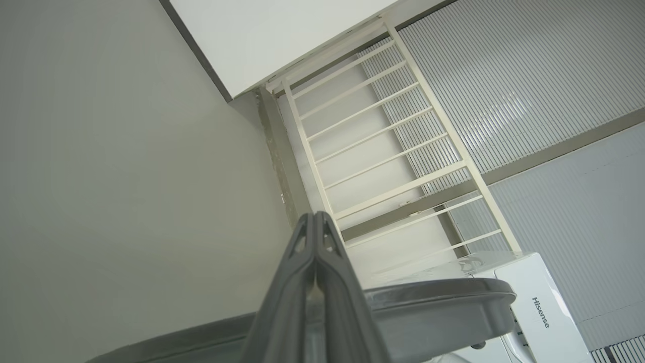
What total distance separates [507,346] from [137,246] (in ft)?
2.607

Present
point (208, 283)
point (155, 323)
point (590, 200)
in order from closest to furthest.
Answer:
point (155, 323) < point (208, 283) < point (590, 200)

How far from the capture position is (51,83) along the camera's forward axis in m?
0.567

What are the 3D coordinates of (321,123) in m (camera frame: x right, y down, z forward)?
(0.001, -0.338, 1.584)

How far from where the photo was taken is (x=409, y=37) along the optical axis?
1.491m

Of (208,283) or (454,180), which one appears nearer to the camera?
(208,283)

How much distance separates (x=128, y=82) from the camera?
2.631 ft

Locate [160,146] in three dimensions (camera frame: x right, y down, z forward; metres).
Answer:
(-0.533, -0.096, 0.808)

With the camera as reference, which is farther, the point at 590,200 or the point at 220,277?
the point at 590,200

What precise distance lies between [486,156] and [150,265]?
1.492 meters

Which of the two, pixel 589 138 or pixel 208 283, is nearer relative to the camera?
pixel 208 283

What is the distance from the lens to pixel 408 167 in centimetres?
137.7

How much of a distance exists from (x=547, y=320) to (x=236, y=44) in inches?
61.67

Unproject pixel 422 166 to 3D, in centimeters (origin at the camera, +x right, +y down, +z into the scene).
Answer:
(55.4, -5.0, 134.6)

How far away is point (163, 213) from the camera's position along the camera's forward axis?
70.1 centimetres

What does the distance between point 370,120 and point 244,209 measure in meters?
0.900

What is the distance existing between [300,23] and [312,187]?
0.901 m

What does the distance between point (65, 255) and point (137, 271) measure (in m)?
0.145

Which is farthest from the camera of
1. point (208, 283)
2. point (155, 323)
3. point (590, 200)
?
point (590, 200)

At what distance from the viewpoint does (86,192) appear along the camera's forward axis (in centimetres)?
54.5

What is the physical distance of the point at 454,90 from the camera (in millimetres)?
1365

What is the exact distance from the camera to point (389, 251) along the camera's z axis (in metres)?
1.362

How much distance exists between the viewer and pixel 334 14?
121.0 cm
